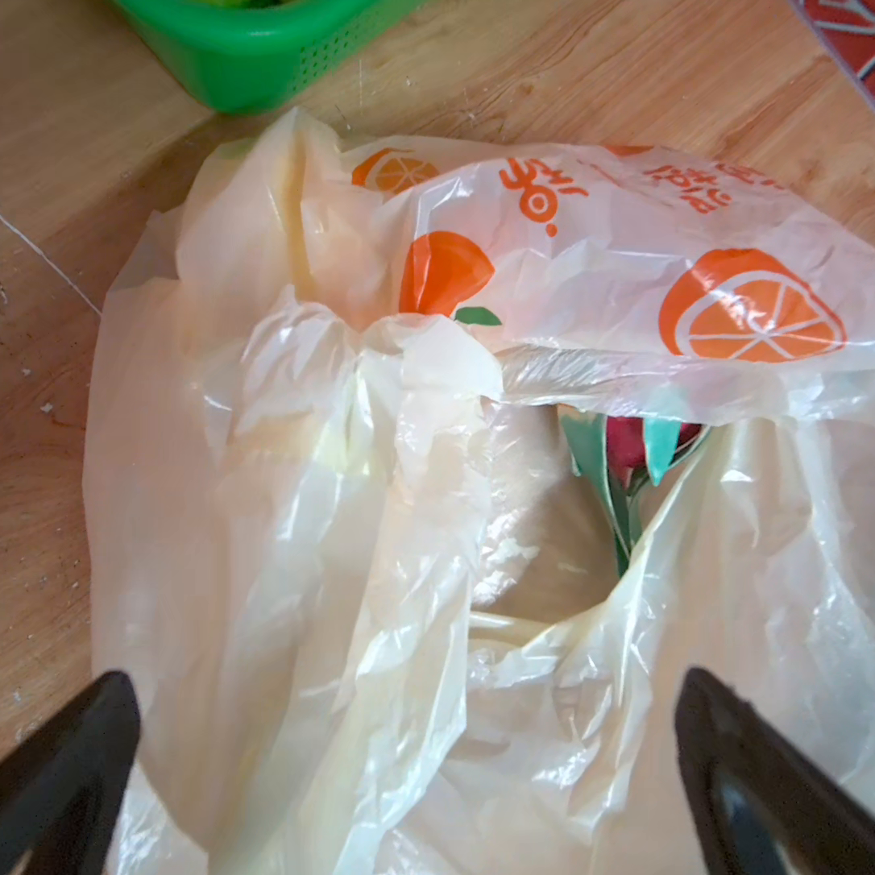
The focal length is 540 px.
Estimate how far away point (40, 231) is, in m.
0.264
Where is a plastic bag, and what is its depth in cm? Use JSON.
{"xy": [392, 654], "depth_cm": 14.0}
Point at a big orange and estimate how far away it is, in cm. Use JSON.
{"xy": [741, 312], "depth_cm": 18.0}
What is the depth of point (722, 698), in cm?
8.4
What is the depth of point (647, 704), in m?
0.243
